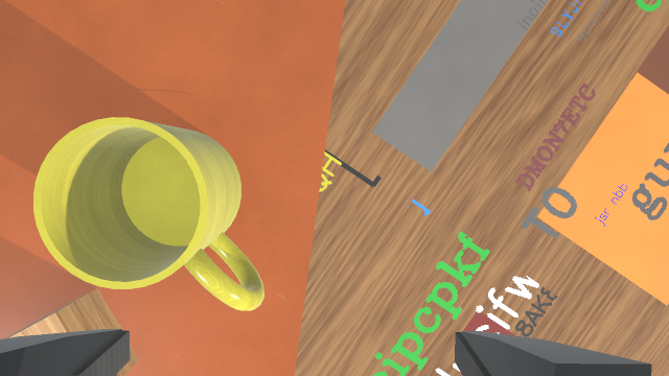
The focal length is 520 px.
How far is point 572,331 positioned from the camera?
0.296 m

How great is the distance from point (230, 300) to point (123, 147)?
0.098 metres

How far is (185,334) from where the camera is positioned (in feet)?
0.953

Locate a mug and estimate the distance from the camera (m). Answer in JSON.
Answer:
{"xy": [143, 208], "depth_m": 0.282}

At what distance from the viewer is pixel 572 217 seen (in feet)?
0.959

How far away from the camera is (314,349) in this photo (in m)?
0.293

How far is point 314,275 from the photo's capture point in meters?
0.291

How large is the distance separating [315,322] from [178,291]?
0.255ft

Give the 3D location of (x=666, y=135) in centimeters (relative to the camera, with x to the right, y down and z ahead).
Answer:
(18.5, -2.9, 29.1)

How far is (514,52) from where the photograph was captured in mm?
286

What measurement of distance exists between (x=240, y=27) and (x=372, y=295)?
16.4cm

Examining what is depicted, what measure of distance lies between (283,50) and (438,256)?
0.142 metres

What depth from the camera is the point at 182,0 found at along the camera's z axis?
28.0 centimetres

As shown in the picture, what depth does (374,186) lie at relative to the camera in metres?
0.288

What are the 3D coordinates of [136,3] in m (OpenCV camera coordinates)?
(-0.106, -0.099, 0.279)
